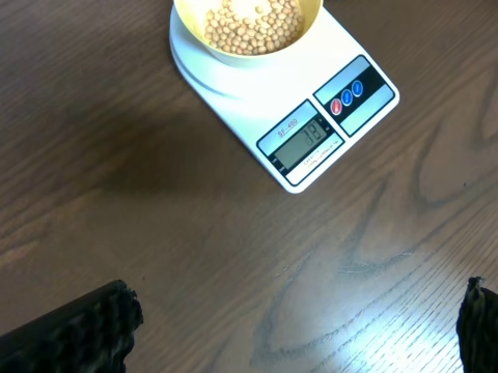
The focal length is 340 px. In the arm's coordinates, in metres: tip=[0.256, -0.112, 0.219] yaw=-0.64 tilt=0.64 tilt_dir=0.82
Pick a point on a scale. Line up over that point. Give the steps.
Scale: pixel (300, 105)
Where the gripper would land: (280, 265)
Offset right in the image ≈ 0.016 m
Offset up in the image ≈ 0.151 m
Image right, in the arm's axes = (cos(yaw), sin(yaw)) = (cos(-0.64), sin(-0.64)) = (0.802, -0.597)
Image up, in the arm's axes = (-sin(yaw), cos(yaw)) = (0.597, 0.802)
Move = offset right × image right + offset up × image up = 0.016 × (0.802, -0.597) + 0.151 × (0.597, 0.802) = (0.103, 0.112) m
Target = tip + move = (0.256, -0.112) + (0.103, 0.112) = (0.359, 0.000) m
Length of the move = √(0.103² + 0.112²) = 0.152 m
Lined up to begin with (within 0.02 m)? 0.152 ≥ 0.02, so no
